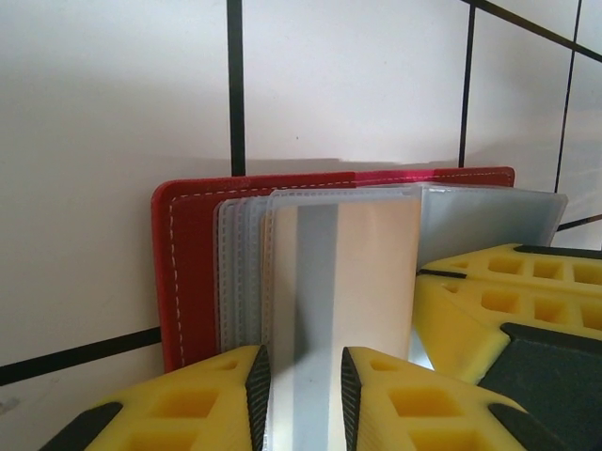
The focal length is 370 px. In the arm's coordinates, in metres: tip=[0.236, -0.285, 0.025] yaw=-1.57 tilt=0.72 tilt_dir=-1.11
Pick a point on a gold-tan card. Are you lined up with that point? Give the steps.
Gold-tan card: at (348, 282)
Going straight down, the gripper lands at: (292, 354)
Offset right in the image ≈ 0.019 m
Offset up in the image ≈ 0.017 m
Image right, in the arm's axes = (cos(yaw), sin(yaw)) = (cos(-1.57), sin(-1.57)) = (0.001, -1.000)
Image up, in the arm's axes = (-sin(yaw), cos(yaw)) = (1.000, 0.001)
Move = offset right * image right + offset up * image up = 0.019 * (0.001, -1.000) + 0.017 * (1.000, 0.001) = (0.017, -0.019) m
New position = tip + move = (0.236, -0.285) + (0.017, -0.019) = (0.253, -0.304) m
Length of the move = sqrt(0.017^2 + (-0.019)^2) = 0.025 m
Lined up (within 0.02 m)? 0.025 >= 0.02, so no
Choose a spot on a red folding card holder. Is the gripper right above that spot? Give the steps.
Red folding card holder: at (188, 272)
Going straight down, the gripper lands at: (292, 354)
Offset right in the image ≈ -0.024 m
Offset up in the image ≈ 0.026 m
Image right, in the arm's axes = (cos(yaw), sin(yaw)) = (cos(-1.57), sin(-1.57)) = (0.001, -1.000)
Image up, in the arm's axes = (-sin(yaw), cos(yaw)) = (1.000, 0.001)
Move = offset right * image right + offset up * image up = -0.024 * (0.001, -1.000) + 0.026 * (1.000, 0.001) = (0.026, 0.024) m
New position = tip + move = (0.236, -0.285) + (0.026, 0.024) = (0.262, -0.261) m
Length of the move = sqrt(0.026^2 + 0.024^2) = 0.035 m
Lined up (within 0.02 m)? 0.035 >= 0.02, so no
